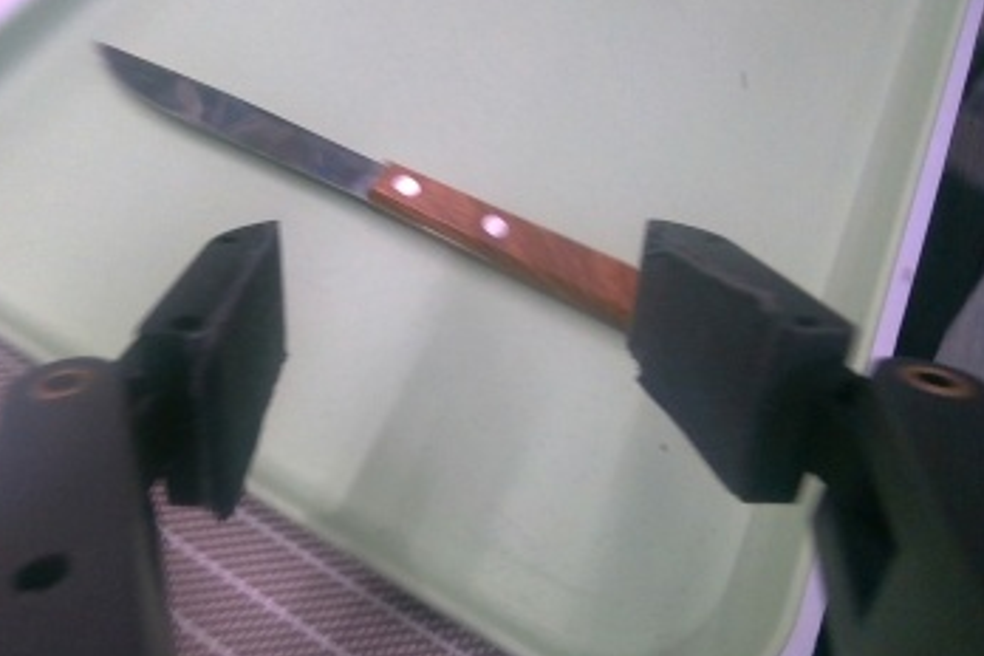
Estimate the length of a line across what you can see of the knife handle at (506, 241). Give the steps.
Physical size ≈ 1.4 cm
Edge pixels: (495, 265), (517, 219)
Apparent size = √((517 - 495)² + (265 - 219)²) = 51 px
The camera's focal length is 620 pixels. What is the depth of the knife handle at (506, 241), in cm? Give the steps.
Depth = focal length × physical size / apparent size = 620 × 1.4 / 51 = 17.0 cm
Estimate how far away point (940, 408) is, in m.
0.069
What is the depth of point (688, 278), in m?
0.094
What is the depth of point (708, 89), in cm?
19.7
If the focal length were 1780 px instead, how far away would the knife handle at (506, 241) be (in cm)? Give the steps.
Depth = focal length × physical size / apparent size = 1780 × 1.4 / 51 = 48.9 cm
